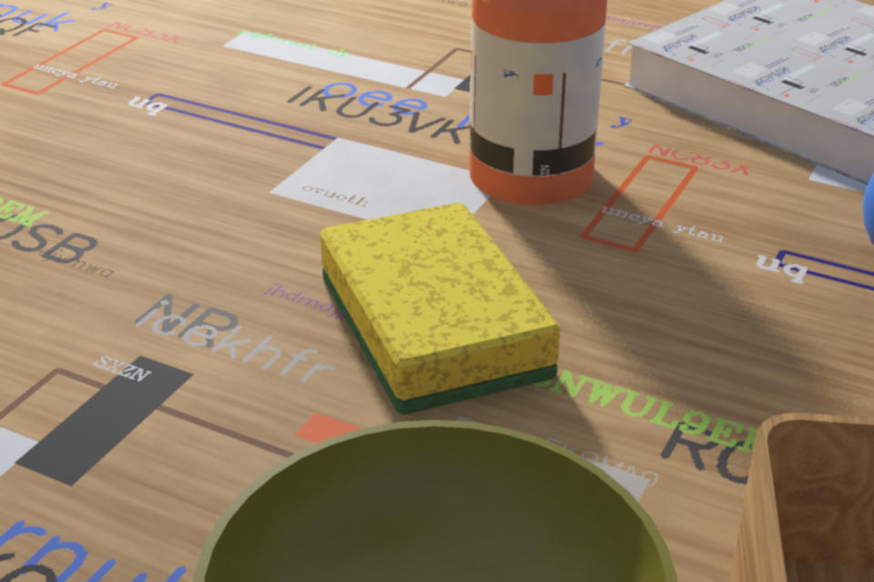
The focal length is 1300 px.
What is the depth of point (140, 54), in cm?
73.5
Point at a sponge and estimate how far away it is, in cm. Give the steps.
Position in the image: (438, 307)
Edge pixels: (349, 325), (524, 282)
Apparent size = sqrt((524 - 349)**2 + (325 - 282)**2) = 180 px
Actual size ~ 7.1 cm
Depth = focal length * actual size / apparent size = 1300 * 7.1 / 180 = 51.3 cm
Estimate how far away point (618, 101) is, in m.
0.685
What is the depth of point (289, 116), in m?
0.670
